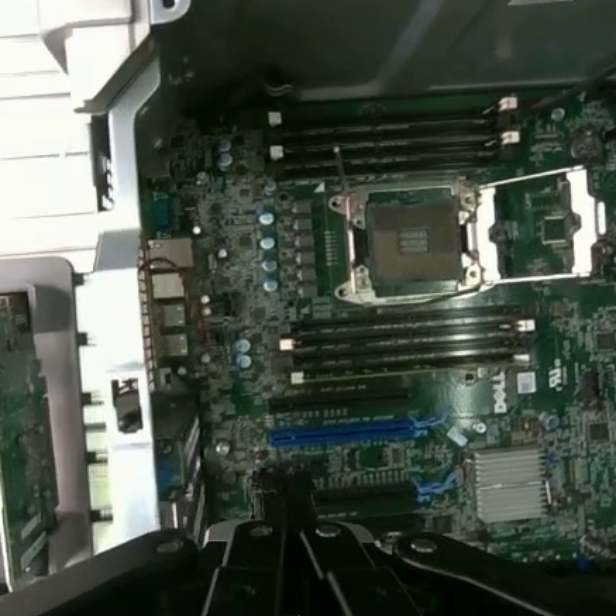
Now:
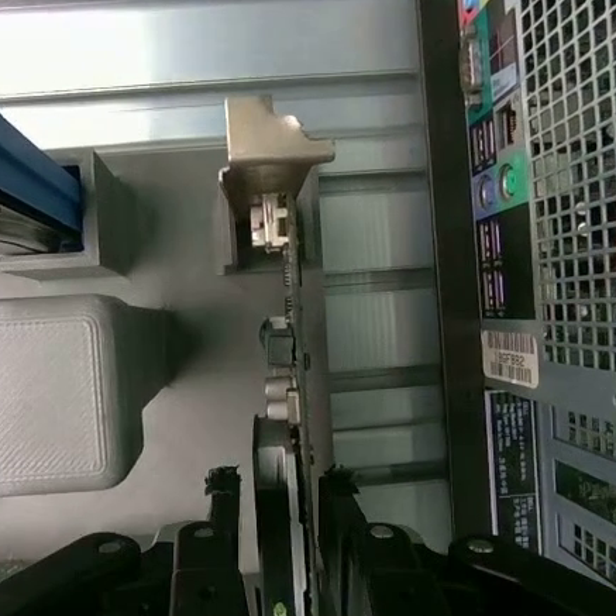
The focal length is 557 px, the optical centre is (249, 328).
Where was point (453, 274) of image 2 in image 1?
hidden
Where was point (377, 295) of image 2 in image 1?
hidden
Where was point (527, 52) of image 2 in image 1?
hidden
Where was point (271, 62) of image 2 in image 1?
[44, 205]
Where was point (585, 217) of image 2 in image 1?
hidden
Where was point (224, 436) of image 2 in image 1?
hidden
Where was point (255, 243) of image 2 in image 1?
out of view
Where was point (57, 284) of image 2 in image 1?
out of view
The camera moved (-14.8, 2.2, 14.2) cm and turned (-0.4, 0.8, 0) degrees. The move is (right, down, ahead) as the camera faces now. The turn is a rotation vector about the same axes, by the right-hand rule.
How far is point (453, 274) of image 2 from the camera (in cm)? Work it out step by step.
In image 1: hidden, so can't triangulate
Estimated depth: about 20.6 cm
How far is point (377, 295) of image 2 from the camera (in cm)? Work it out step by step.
In image 1: hidden, so can't triangulate
Estimated depth: about 22.3 cm
